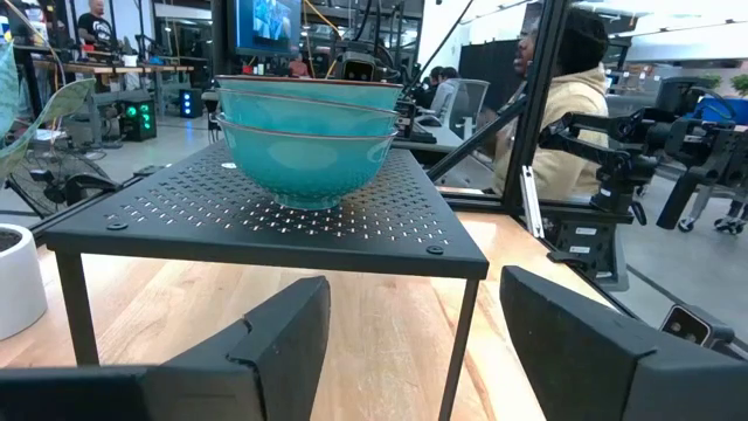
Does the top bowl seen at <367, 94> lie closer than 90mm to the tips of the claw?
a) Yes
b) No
b
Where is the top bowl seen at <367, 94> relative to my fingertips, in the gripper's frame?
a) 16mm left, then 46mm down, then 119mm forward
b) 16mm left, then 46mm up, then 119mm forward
b
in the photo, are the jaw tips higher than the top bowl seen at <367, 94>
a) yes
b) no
b
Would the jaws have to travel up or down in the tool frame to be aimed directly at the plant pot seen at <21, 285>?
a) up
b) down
b
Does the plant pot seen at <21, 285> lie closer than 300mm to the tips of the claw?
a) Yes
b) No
b
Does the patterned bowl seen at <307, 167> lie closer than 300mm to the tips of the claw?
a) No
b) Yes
b
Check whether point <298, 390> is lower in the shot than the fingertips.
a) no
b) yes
b
